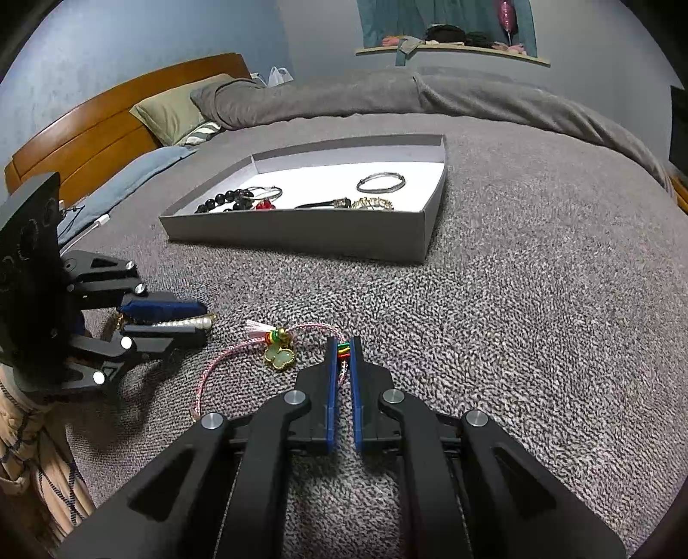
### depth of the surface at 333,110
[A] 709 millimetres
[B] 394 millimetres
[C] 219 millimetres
[A] 709 millimetres

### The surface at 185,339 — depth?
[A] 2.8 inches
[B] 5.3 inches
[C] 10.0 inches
[B] 5.3 inches

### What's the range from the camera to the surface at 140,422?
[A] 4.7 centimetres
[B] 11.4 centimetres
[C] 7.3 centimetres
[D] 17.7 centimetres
[B] 11.4 centimetres

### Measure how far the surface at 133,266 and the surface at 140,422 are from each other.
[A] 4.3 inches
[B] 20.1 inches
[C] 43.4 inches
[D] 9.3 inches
[A] 4.3 inches

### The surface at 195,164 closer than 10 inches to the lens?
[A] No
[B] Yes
[A] No

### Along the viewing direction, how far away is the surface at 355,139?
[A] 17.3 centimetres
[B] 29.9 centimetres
[B] 29.9 centimetres

